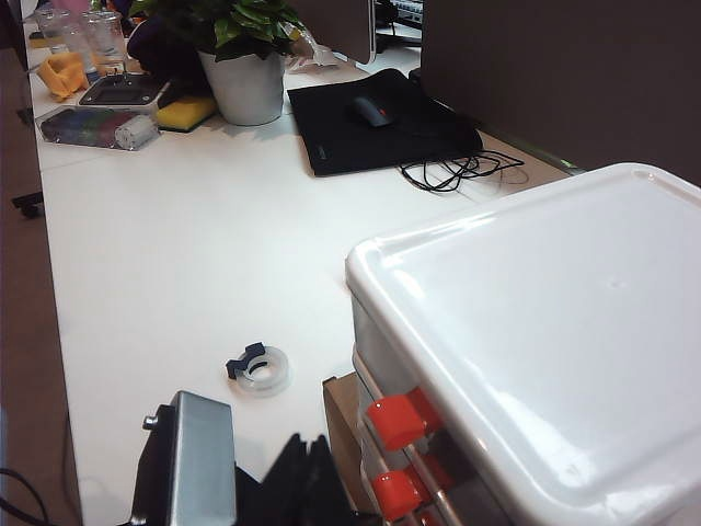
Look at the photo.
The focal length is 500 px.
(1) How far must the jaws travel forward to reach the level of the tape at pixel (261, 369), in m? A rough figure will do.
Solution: 0.29 metres
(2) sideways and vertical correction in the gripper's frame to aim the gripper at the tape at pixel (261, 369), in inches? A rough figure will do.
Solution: 3 inches left, then 10 inches down
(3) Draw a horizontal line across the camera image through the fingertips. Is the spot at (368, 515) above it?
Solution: no
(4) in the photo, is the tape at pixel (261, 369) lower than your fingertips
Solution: no
